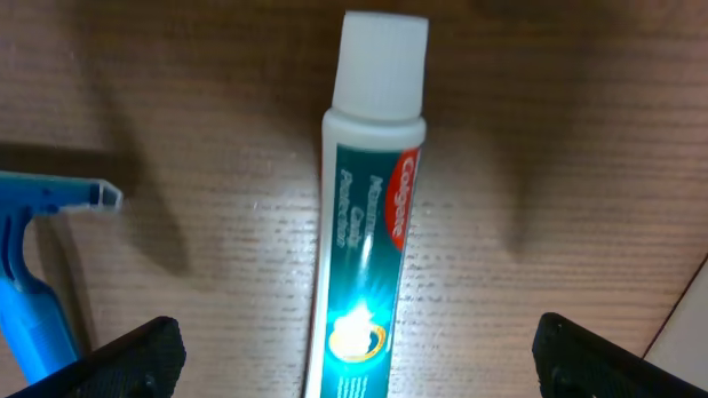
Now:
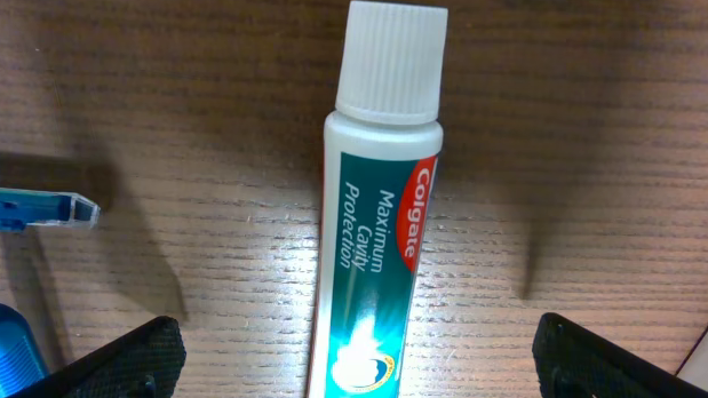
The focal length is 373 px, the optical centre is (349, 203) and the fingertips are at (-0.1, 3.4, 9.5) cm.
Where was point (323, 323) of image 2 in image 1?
[322, 299]
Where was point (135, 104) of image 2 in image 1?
[157, 103]
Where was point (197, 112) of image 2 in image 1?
[210, 109]
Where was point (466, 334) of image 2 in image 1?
[452, 313]
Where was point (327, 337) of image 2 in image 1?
[325, 313]
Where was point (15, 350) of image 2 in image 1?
[49, 321]
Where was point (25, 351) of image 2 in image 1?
[57, 323]
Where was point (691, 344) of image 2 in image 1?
[659, 324]
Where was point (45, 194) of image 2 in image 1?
[77, 181]
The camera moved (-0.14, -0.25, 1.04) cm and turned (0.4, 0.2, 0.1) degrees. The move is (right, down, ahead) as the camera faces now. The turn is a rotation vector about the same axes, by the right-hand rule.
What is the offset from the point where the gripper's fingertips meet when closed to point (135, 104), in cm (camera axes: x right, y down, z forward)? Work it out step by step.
Match in image 1: (157, 103)
Lens distortion: small
Corrected for the turn = (157, 103) rotated by (-0.4, -0.2, -0.1) degrees = (156, 106)
Parallax in x = 156 - 135 = 21 px
Pixels from centre = 156 - 349 = -193 px
Depth = (focal length * move right - pixels from centre * move ahead) / parallax = (373 * (-0.14) - (-193) * 1.04) / 21 = (-52.22 - (-200.72)) / 21 = 148.5 / 21 = 7.1 cm
Right of the camera = (x - centre x) * depth / focal length = (135 - 349) * 7.1 / 373 = -4.1 cm
Down from the camera = (y - centre y) * depth / focal length = (104 - 203) * 7.1 / 373 = -1.9 cm
Offset = (right, down, depth) - fingertips = (-4.1, -1.9, 7.1) - (-0.1, 3.4, 9.5) = (-4.0, -5.3, -2.4) cm
Would closing now pinch that exact spot? no
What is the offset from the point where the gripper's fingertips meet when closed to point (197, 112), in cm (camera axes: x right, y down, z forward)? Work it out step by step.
Match in image 1: (210, 109)
Lens distortion: small
Corrected for the turn = (210, 109) rotated by (-0.4, -0.2, -0.1) degrees = (209, 112)
Parallax in x = 209 - 197 = 12 px
Pixels from centre = 209 - 349 = -140 px
Depth = (focal length * move right - pixels from centre * move ahead) / parallax = (373 * (-0.14) - (-140) * 1.04) / 12 = (-52.22 - (-145.6)) / 12 = 93.38 / 12 = 7.8 cm
Right of the camera = (x - centre x) * depth / focal length = (197 - 349) * 7.8 / 373 = -3.2 cm
Down from the camera = (y - centre y) * depth / focal length = (112 - 203) * 7.8 / 373 = -1.9 cm
Offset = (right, down, depth) - fingertips = (-3.2, -1.9, 7.8) - (-0.1, 3.4, 9.5) = (-3.1, -5.3, -1.7) cm
Would closing now pinch that exact spot? no
